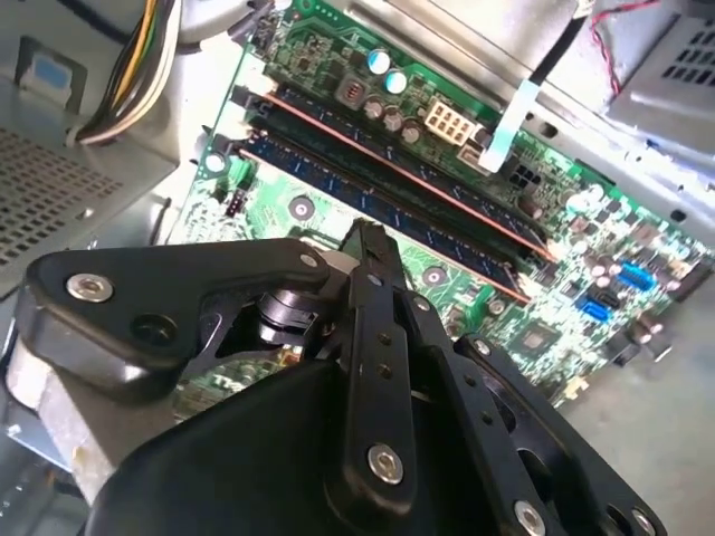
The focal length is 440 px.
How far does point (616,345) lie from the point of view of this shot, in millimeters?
~239 millimeters
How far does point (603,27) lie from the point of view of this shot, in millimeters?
~185 millimeters
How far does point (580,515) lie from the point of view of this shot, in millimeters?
~78 millimeters
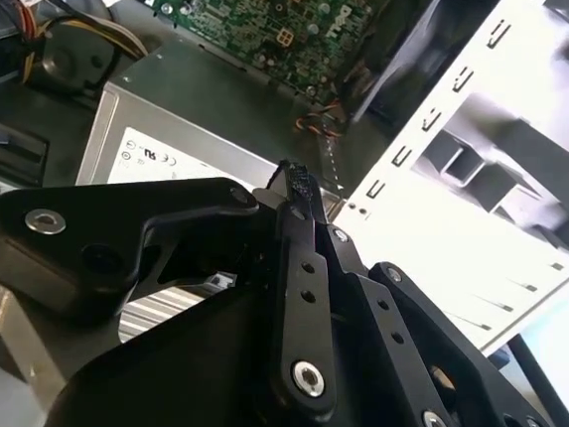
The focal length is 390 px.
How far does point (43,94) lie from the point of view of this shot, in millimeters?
~336 millimeters
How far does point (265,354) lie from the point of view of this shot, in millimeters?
~68 millimeters
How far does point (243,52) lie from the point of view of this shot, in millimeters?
~320 millimeters
